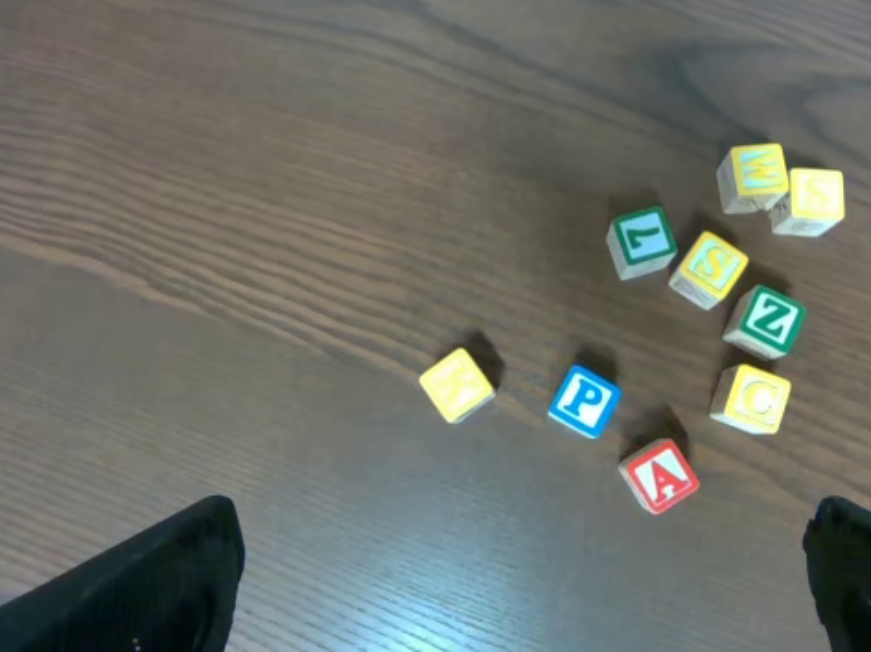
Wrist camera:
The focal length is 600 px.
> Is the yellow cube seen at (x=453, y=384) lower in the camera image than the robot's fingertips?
No.
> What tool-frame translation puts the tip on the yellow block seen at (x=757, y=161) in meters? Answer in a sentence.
Using the gripper's own axes, the move from the fingertips to the yellow block seen at (x=757, y=161) is 0.139 meters right, 0.003 meters up and 0.282 meters forward.
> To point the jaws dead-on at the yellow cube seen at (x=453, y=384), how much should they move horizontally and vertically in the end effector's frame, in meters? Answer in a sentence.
In the gripper frame, pointing the fingers straight at the yellow cube seen at (x=453, y=384) calls for a shift of 0.035 meters left and 0.103 meters down.
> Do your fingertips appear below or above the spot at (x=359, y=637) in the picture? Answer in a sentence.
In the picture, the fingertips are above the spot at (x=359, y=637).
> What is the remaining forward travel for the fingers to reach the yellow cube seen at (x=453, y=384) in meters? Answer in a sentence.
The fingertips would draw level with the yellow cube seen at (x=453, y=384) after a forward move of 0.208 meters.
